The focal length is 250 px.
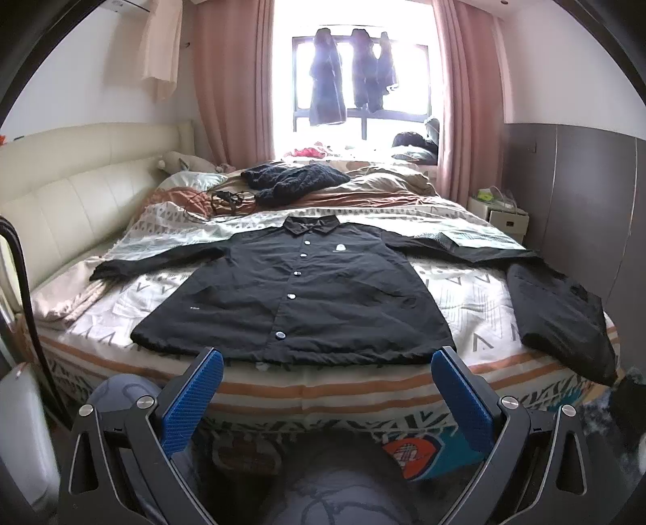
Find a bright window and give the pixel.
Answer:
(364, 81)

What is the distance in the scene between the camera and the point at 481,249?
646 millimetres

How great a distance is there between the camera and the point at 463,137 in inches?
58.26

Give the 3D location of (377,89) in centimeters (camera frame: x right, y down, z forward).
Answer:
(48.7, -181.2, 185.6)

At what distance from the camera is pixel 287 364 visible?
31.2 centimetres

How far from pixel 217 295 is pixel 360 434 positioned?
0.333 m

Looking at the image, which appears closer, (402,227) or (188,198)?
(402,227)

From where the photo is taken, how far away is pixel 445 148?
5.225 ft

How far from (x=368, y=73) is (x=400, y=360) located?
8.251 feet

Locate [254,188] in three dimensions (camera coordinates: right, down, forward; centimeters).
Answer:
(-42.6, -52.6, 136.4)

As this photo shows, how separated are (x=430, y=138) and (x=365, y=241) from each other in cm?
183.7

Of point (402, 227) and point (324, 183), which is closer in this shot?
point (402, 227)

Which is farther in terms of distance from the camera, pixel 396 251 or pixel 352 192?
pixel 352 192

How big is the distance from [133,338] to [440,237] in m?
0.787

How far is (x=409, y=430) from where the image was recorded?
0.973 feet

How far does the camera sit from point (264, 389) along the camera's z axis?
11.43 inches

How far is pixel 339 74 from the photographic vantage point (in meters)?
1.767

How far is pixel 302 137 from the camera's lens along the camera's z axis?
8.090 feet
